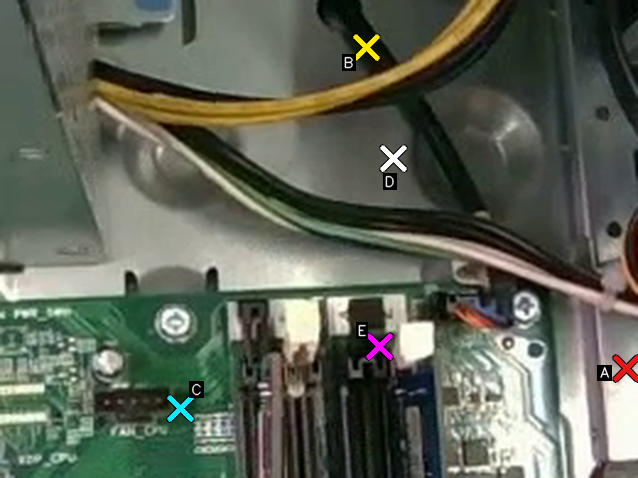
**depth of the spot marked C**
The spot marked C sits about 8 inches away.

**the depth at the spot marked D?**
It's 9 inches away.

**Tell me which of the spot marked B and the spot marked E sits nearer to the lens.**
The closer one is the spot marked E.

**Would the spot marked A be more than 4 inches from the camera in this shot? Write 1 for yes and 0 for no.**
1

